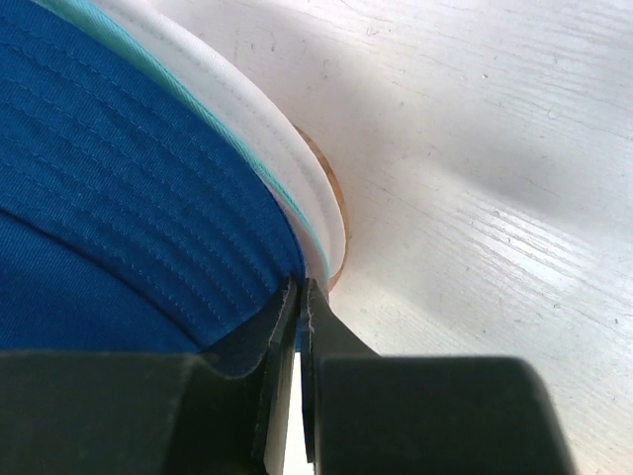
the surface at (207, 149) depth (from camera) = 14.3 cm
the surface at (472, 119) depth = 18.9 cm
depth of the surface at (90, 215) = 15.3 cm
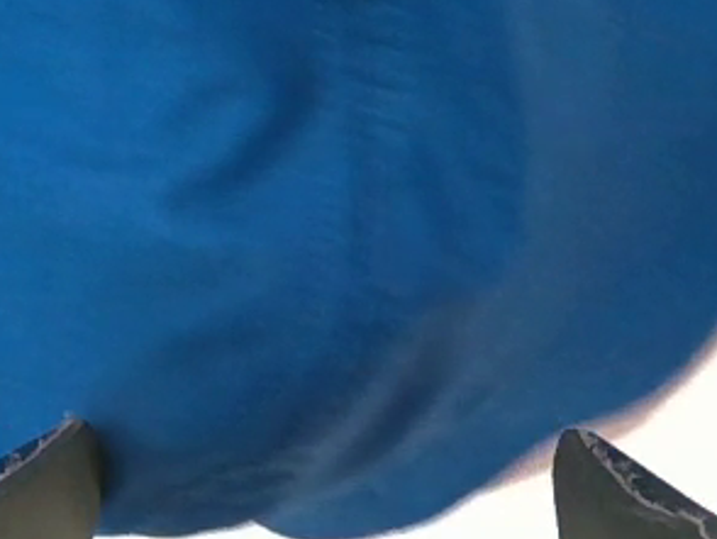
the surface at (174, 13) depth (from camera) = 13.2 cm
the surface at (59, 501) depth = 12.8 cm
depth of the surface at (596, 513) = 12.2 cm
